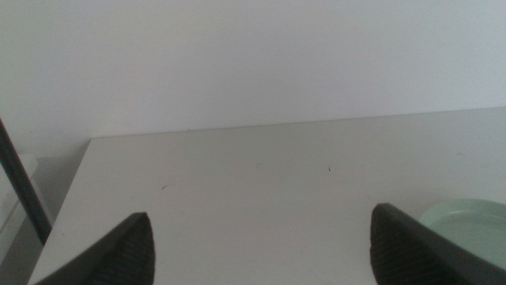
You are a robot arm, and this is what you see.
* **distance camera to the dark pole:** 41 centimeters
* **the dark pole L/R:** Left
